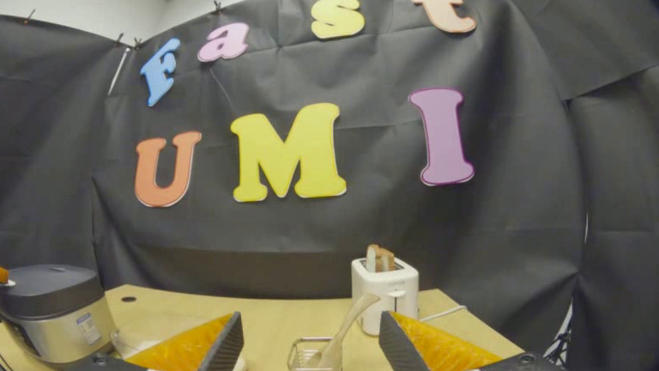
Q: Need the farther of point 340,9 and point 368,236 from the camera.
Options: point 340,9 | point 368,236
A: point 340,9
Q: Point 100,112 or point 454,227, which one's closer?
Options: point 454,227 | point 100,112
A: point 454,227
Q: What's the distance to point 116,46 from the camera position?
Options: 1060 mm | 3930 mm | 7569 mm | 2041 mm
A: 1060 mm
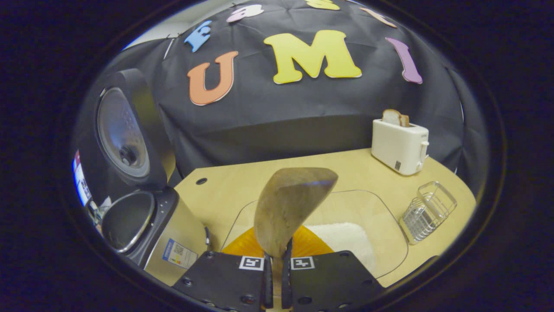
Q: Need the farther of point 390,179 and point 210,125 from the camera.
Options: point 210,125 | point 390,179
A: point 210,125
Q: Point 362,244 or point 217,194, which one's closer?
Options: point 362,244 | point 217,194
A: point 362,244
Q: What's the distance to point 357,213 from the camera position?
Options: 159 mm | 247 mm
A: 247 mm
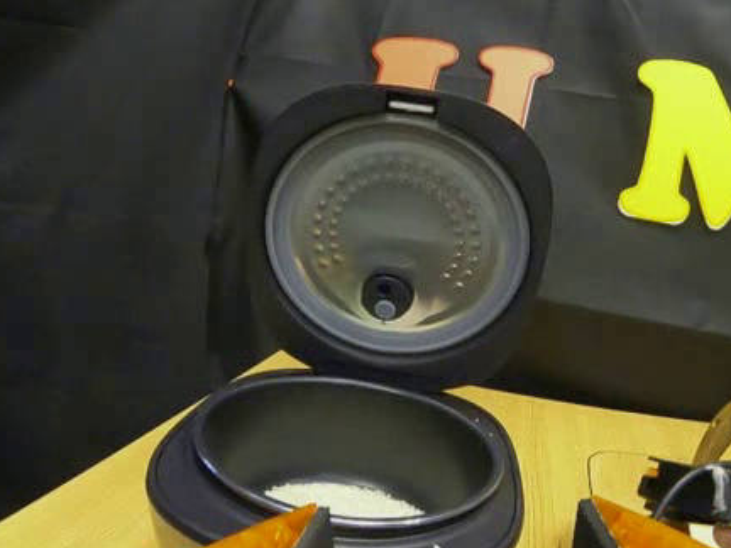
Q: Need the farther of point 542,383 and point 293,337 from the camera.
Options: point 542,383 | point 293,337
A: point 542,383
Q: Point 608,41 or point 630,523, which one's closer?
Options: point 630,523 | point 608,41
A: point 630,523
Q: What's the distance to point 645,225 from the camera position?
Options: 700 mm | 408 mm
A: 700 mm
